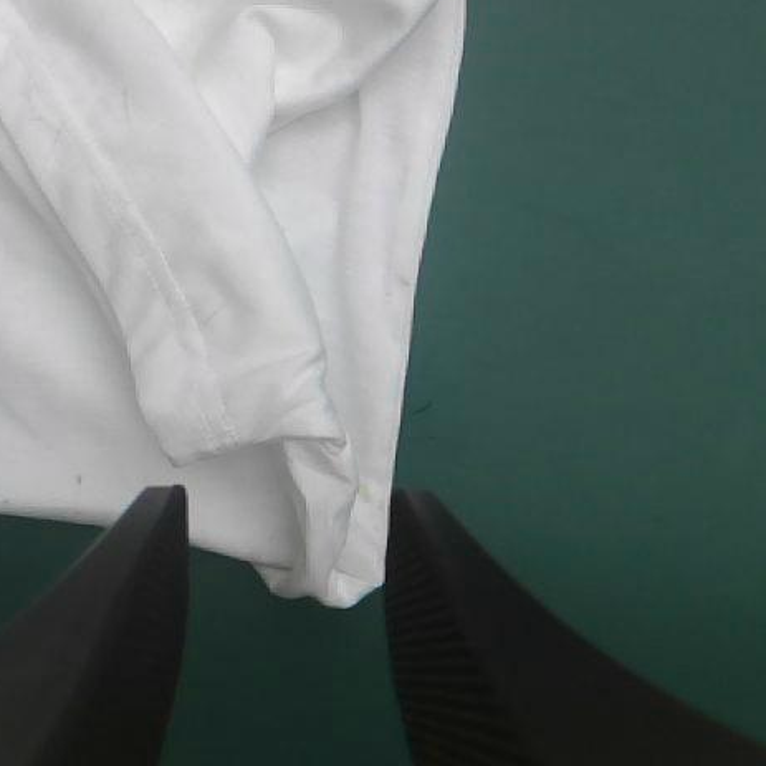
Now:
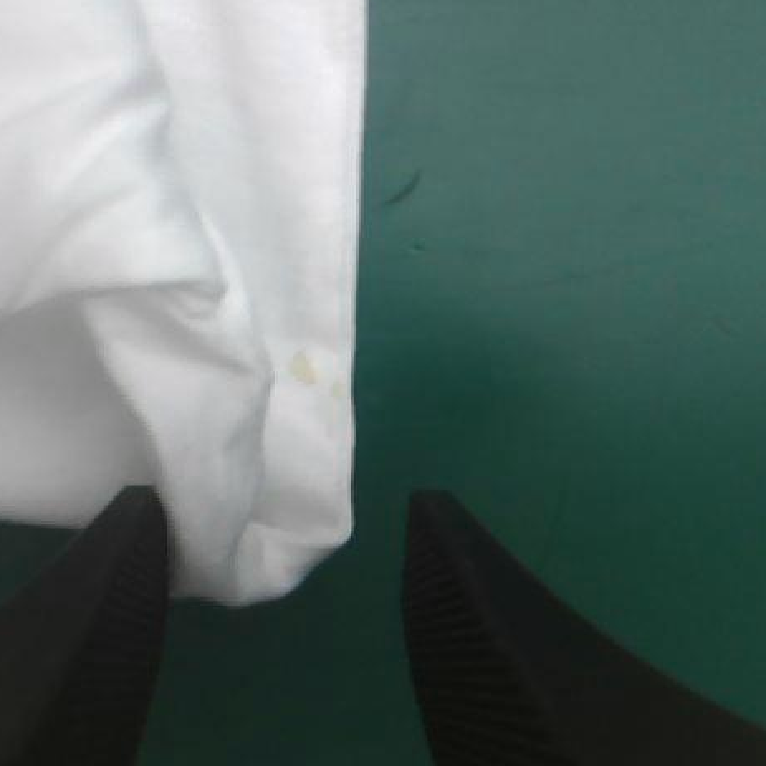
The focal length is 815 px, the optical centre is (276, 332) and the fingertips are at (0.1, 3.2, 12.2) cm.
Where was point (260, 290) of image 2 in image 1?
[352, 445]
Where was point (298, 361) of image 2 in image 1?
[364, 488]
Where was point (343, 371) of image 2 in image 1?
[387, 492]
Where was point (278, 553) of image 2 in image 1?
[346, 585]
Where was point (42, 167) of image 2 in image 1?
[281, 386]
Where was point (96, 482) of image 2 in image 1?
[260, 534]
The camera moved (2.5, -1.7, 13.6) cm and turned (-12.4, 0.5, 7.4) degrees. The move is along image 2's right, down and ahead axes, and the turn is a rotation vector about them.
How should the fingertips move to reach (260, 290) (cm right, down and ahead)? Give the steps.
In image 1: (352, 445)
Lens distortion: small
With the camera's turn undone = (352, 445) rotated by (12.4, -0.5, -7.4) degrees = (347, 258)
Parallax in x = 347 - 260 = 87 px
Pixels from centre = 347 - 276 = 71 px
Depth = (focal length × move right - pixels from centre × move ahead) / parallax = (815 × 2.5 - 71 × 13.6) / 87 = (2037.5 - 965.6) / 87 = 1071.9 / 87 = 12.3 cm
Right of the camera = (x - centre x) × depth / focal length = (260 - 276) × 12.3 / 815 = -0.2 cm
Down from the camera = (y - centre y) × depth / focal length = (290 - 332) × 12.3 / 815 = -0.6 cm
From the fingertips = (right, down, depth) - fingertips = (-0.2, -0.6, 12.3) - (0.1, 3.2, 12.2) = (-0.3, -3.8, 0.1) cm
Between the fingers? no
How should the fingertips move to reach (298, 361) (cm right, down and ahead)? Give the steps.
In image 1: (364, 488)
Lens distortion: small
With the camera's turn undone = (364, 488) rotated by (12.4, -0.5, -7.4) degrees = (363, 298)
Parallax in x = 363 - 298 = 65 px
Pixels from centre = 363 - 276 = 87 px
Depth = (focal length × move right - pixels from centre × move ahead) / parallax = (815 × 2.5 - 87 × 13.6) / 65 = (2037.5 - 1183.2) / 65 = 854.3 / 65 = 13.1 cm
Right of the camera = (x - centre x) × depth / focal length = (298 - 276) × 13.1 / 815 = 0.4 cm
Down from the camera = (y - centre y) × depth / focal length = (361 - 332) × 13.1 / 815 = 0.5 cm
From the fingertips = (right, down, depth) - fingertips = (0.4, 0.5, 13.1) - (0.1, 3.2, 12.2) = (0.3, -2.7, 0.9) cm
Between the fingers? no
